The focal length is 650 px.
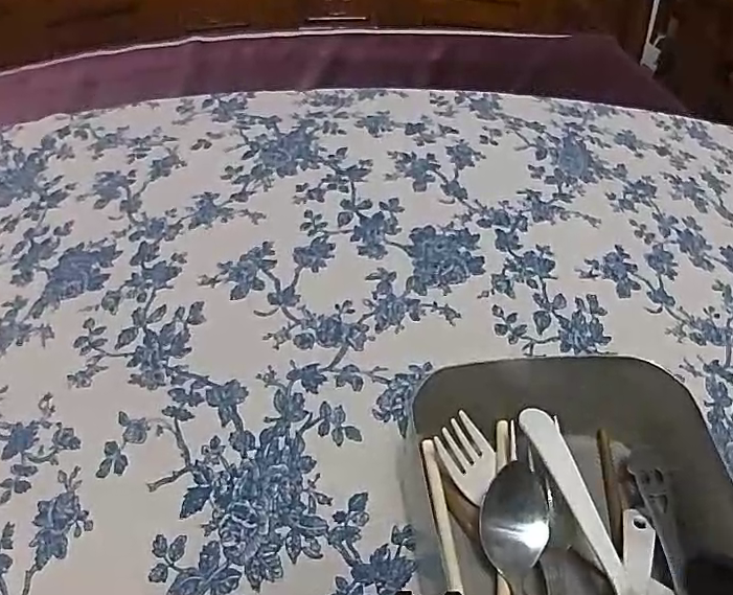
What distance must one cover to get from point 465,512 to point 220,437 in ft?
0.387

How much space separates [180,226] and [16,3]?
1019 millimetres

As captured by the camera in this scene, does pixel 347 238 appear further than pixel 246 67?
No

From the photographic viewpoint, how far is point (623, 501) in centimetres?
25.9

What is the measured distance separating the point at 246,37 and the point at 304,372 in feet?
3.002

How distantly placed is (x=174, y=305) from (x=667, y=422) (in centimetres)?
26.6

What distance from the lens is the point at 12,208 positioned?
0.449 metres

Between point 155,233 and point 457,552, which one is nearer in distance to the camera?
point 457,552

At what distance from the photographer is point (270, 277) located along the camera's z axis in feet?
1.231

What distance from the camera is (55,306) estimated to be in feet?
1.166

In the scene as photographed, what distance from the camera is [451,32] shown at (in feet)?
3.588

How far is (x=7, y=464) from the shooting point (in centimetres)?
27.2

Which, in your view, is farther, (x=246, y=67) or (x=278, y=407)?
(x=246, y=67)

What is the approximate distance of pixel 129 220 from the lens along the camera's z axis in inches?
16.74

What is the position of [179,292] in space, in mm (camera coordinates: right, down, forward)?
(-109, -6, 366)

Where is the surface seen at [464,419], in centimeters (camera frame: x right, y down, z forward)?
(4.1, 5.1, 26.5)

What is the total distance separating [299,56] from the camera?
38.40 inches
